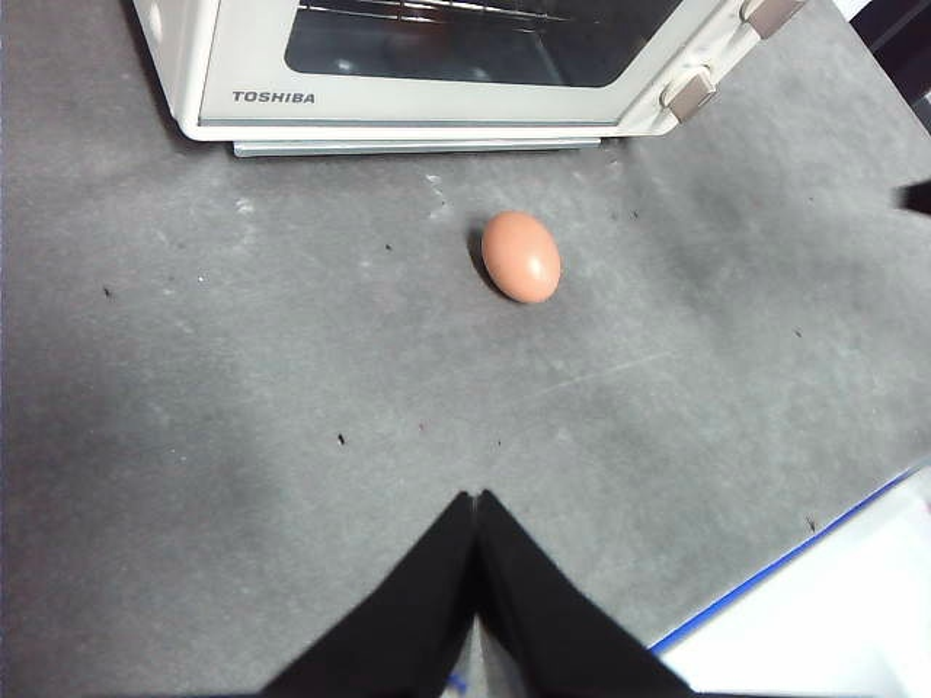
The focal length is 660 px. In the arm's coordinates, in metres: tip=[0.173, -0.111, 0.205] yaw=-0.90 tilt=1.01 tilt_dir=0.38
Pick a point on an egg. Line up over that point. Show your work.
Egg: pixel (518, 246)
Going straight down, the gripper lands at: (289, 664)
Error right in the image ~ 0.091 m
Error up in the image ~ 0.223 m
Image right, in the arm's axes = (cos(yaw), sin(yaw)) = (cos(-0.90), sin(-0.90)) = (0.622, -0.783)
Image up, in the arm's axes = (-sin(yaw), cos(yaw)) = (0.783, 0.622)
Move = error right * image right + error up * image up = 0.091 * (0.622, -0.783) + 0.223 * (0.783, 0.622) = (0.231, 0.067) m
Goal = tip + move = (0.173, -0.111) + (0.231, 0.067) = (0.404, -0.044) m
Length of the move = sqrt(0.231**2 + 0.067**2) = 0.241 m
Lined up before moving (within 0.02 m)? 0.241 >= 0.02, so no
